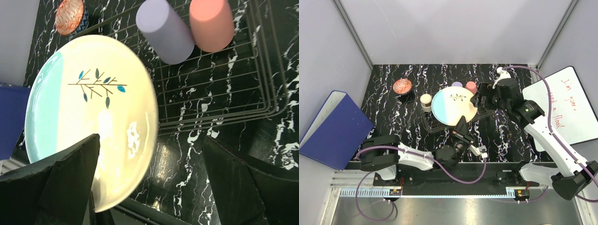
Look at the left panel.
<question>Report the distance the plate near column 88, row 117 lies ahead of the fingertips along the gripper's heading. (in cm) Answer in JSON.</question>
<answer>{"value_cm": 6.0}</answer>
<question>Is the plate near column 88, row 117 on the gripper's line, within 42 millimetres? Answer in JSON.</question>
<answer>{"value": false}</answer>
